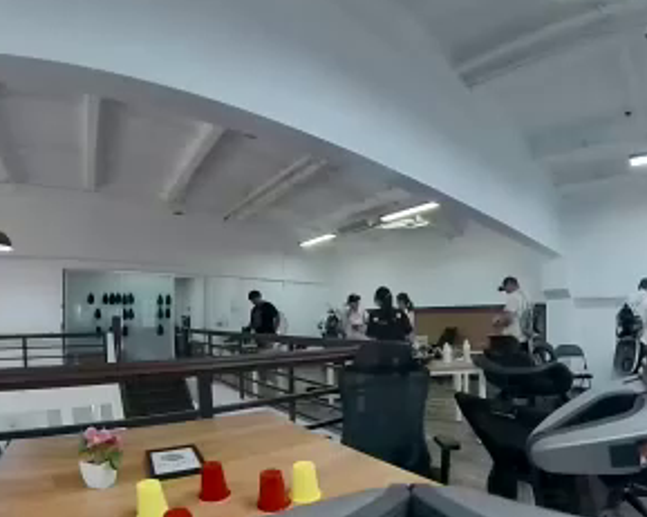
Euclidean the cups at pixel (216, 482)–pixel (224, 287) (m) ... 5.16
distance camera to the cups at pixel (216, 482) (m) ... 0.65
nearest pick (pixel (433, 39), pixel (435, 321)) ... pixel (433, 39)
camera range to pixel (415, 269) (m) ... 5.58
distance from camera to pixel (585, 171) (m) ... 3.80
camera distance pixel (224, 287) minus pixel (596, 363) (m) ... 2.17
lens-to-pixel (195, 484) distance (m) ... 0.71
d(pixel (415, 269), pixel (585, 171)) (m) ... 3.07
